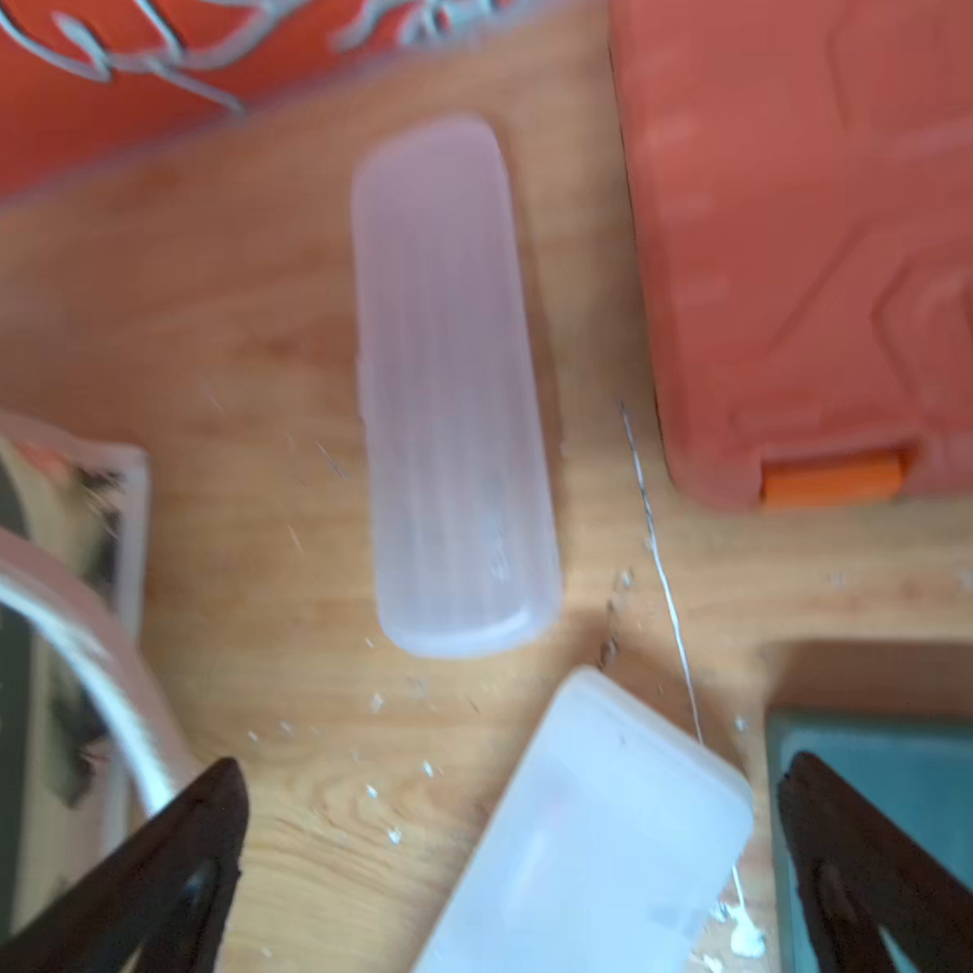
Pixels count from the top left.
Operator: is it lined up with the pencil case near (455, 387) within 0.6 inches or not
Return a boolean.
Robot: False
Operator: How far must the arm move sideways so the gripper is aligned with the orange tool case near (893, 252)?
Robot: Right: 3.9 inches
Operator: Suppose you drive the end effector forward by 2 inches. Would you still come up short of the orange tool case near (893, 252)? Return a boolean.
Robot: True
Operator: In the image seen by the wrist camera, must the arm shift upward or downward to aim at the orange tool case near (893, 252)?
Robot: Up
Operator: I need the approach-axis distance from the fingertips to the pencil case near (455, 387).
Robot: 6.7 inches
